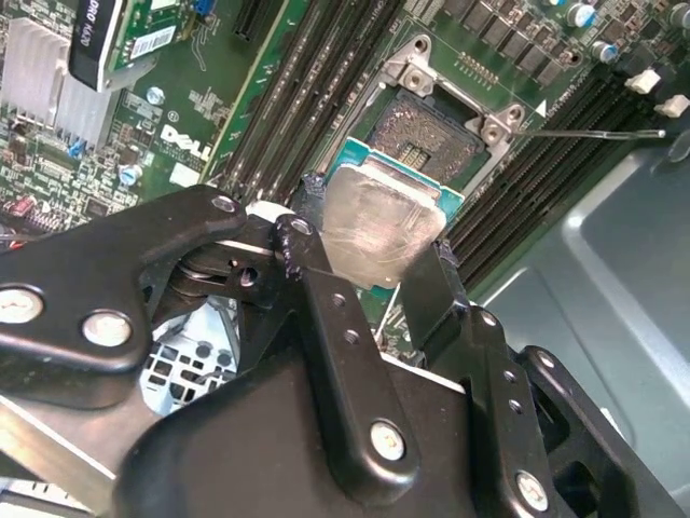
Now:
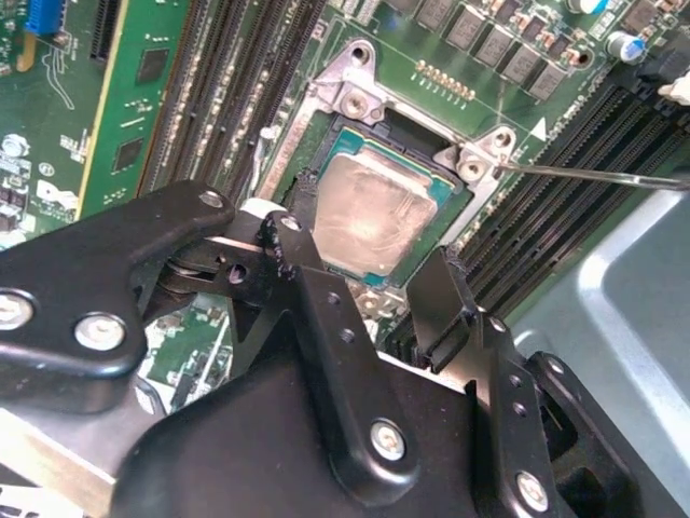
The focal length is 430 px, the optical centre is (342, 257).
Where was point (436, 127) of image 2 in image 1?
[469, 100]
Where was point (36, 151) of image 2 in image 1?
[168, 101]
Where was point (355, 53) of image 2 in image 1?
[417, 44]
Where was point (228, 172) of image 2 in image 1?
[311, 126]
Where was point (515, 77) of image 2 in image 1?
[528, 67]
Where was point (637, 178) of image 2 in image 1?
[605, 133]
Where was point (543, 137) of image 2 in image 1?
[544, 114]
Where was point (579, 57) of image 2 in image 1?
[572, 57]
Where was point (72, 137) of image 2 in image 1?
[199, 92]
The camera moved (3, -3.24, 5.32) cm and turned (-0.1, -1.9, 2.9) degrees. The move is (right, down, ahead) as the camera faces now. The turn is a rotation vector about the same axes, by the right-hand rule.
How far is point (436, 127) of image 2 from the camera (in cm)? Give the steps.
Match in image 1: (469, 100)
Lens distortion: small
With the camera's turn undone = (469, 100) rotated by (0.1, 1.9, -2.9) degrees = (476, 91)
Shift in x = 476 - 436 = 40 px
Pixels from centre = 476 - 342 = 134 px
Depth = (focal length · move right - pixels from centre · move ahead) / shift = (430 · 3 - 134 · 5.32) / 40 = (1290 - 712.88) / 40 = 577.12 / 40 = 14.4 cm
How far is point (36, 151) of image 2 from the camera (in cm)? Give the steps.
Match in image 1: (168, 101)
Lens distortion: small
With the camera's turn undone = (168, 101) rotated by (0.1, 1.9, -2.9) degrees = (177, 111)
Shift in x = 177 - 36 = 141 px
Pixels from centre = 177 - 342 = -165 px
Depth = (focal length · move right - pixels from centre · move ahead) / shift = (430 · 3 - (-165) · 5.32) / 141 = (1290 - (-877.8)) / 141 = 2167.8 / 141 = 15.4 cm
